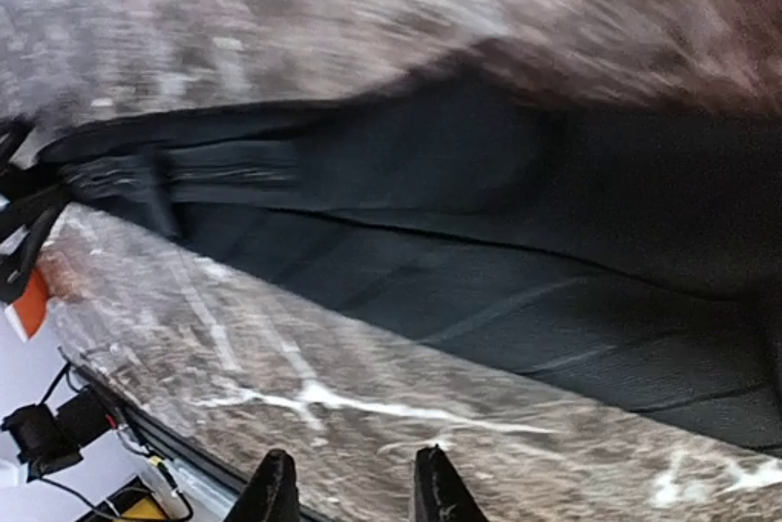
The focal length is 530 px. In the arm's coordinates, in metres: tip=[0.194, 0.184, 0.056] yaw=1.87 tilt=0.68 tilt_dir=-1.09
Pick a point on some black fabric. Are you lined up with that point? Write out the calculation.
Black fabric: pixel (650, 264)
Spot straight below the gripper: (479, 327)
Offset right in the image ≈ 0.034 m
Offset up in the image ≈ 0.035 m
Image right, in the arm's axes = (cos(yaw), sin(yaw)) = (cos(1.87), sin(1.87)) = (-0.295, 0.956)
Image up, in the arm's axes = (-sin(yaw), cos(yaw)) = (-0.956, -0.295)
Move = offset right · image right + offset up · image up = 0.034 · (-0.295, 0.956) + 0.035 · (-0.956, -0.295) = (-0.043, 0.022) m
Target = tip + move = (0.194, 0.184) + (-0.043, 0.022) = (0.151, 0.206) m
Length of the move = √((-0.043)² + 0.022²) = 0.048 m
Lined up (within 0.02 m)? 0.048 ≥ 0.02, so no
